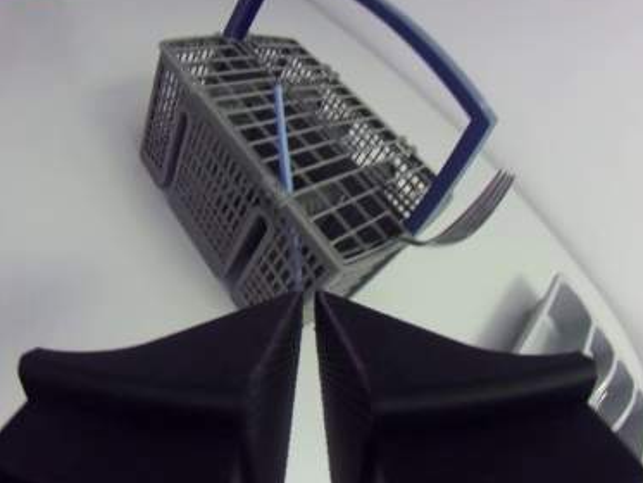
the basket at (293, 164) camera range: 229 mm
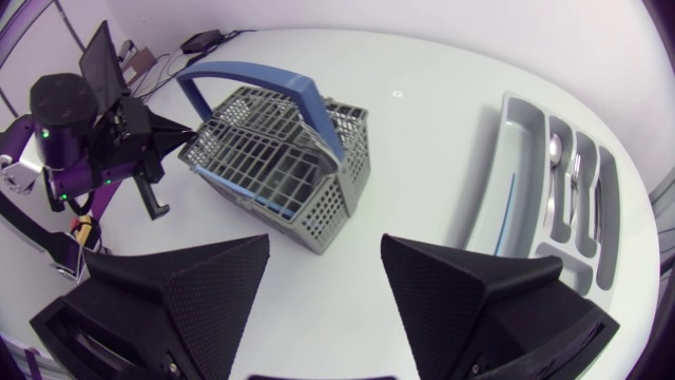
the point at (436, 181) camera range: 317 mm
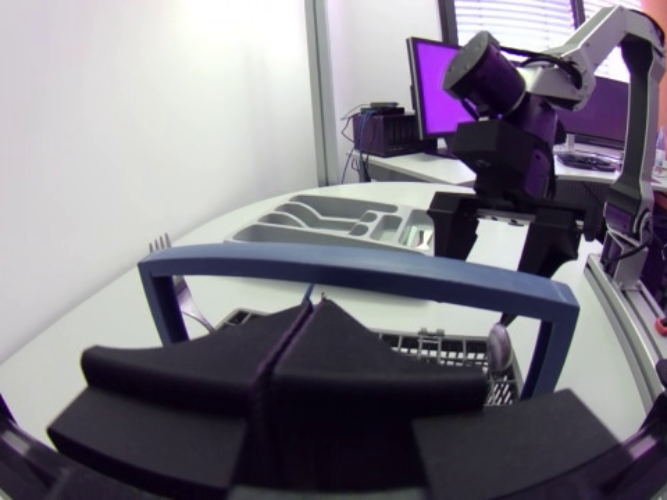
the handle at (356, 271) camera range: 112 mm
